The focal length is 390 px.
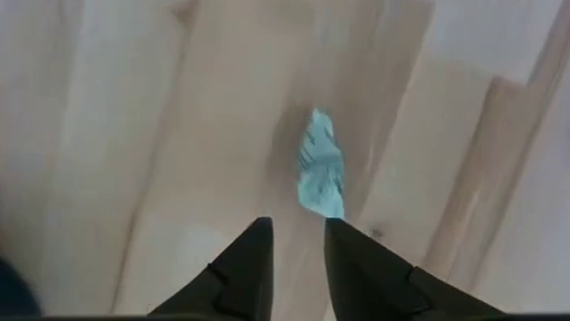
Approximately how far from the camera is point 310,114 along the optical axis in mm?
158

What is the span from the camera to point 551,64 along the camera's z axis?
15.0cm

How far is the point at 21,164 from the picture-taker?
163mm

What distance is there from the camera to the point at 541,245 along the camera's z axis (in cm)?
16.2

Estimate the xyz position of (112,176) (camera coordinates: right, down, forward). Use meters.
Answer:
(-0.074, 0.007, 0.162)

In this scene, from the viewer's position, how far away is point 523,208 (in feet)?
0.526

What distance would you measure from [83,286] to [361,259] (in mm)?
149

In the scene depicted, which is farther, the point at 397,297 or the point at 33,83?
the point at 33,83

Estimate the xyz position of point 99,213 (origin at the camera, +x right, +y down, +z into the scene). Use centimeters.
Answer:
(-8.1, 2.3, 16.6)

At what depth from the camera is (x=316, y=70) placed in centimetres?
15.4

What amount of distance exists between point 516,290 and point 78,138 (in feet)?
0.643

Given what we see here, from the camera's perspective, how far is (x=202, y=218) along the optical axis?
168mm

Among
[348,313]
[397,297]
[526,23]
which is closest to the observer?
[397,297]

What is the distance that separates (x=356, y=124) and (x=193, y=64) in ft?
0.229

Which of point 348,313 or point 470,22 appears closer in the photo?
point 348,313

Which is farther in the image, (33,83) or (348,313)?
(33,83)

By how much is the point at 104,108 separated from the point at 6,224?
0.073 m

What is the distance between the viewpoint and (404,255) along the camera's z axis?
0.549ft

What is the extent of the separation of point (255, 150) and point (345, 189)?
4.1cm

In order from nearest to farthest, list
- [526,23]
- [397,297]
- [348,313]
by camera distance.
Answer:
[397,297], [348,313], [526,23]

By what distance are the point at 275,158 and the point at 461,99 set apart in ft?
0.247

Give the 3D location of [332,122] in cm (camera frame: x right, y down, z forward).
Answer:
(1.9, -1.5, 15.7)

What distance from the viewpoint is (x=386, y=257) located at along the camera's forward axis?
0.080m
